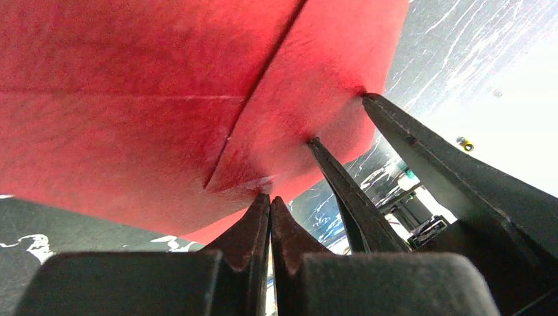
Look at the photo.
1. What's the distance to the surface at (292, 245) from the camera position? Use mm.
82mm.
2. Guess how far the surface at (453, 159) is from the lens. Use mm.
100mm.
3. Which is nearer to the camera, would you say: the surface at (91, 242) or the surface at (27, 296)?
The surface at (27, 296).
4. Along the viewing direction, how far away is the surface at (142, 156)? Use mm.
76mm.
5. the surface at (210, 48) further than 90mm from cam
Write 1 for yes and 0 for no.
0
